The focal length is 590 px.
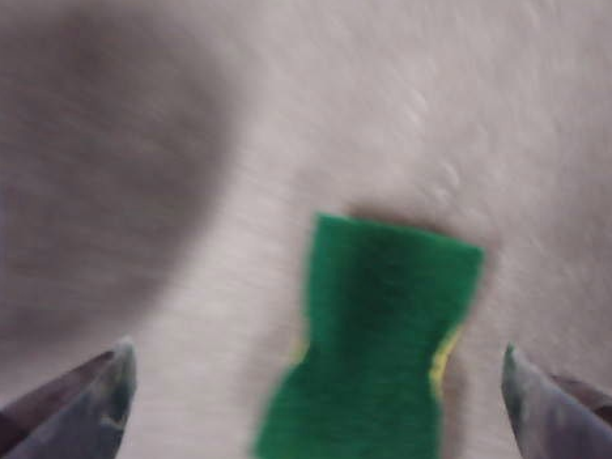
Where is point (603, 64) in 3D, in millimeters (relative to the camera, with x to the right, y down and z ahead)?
(133, -74, 265)

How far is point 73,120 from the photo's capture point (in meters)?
0.290

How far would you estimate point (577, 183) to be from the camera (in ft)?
0.825

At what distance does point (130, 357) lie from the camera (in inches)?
5.09

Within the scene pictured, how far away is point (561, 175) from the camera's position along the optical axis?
0.253 meters

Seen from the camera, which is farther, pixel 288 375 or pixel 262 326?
pixel 262 326

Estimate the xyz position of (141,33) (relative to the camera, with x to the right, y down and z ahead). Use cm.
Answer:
(-8.2, -9.8, 30.2)

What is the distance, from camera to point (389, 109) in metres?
0.274

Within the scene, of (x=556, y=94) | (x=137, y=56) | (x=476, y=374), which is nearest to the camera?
(x=476, y=374)

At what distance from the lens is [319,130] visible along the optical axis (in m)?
0.276

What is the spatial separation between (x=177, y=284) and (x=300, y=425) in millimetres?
90

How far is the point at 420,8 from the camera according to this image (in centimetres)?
28.7

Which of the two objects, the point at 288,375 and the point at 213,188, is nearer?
the point at 288,375

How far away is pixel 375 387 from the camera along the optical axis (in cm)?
21.0

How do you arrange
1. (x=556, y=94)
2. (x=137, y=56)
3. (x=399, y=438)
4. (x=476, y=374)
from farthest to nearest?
(x=137, y=56) → (x=556, y=94) → (x=476, y=374) → (x=399, y=438)

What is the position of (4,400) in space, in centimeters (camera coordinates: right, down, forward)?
(-13.0, 7.4, 25.7)

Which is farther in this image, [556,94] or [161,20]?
[161,20]

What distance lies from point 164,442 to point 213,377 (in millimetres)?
33

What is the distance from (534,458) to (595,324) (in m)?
0.139

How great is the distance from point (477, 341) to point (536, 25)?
0.150 metres

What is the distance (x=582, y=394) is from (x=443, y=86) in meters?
0.194

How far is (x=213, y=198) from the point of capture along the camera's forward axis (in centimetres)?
27.3

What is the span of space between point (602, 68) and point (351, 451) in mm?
199
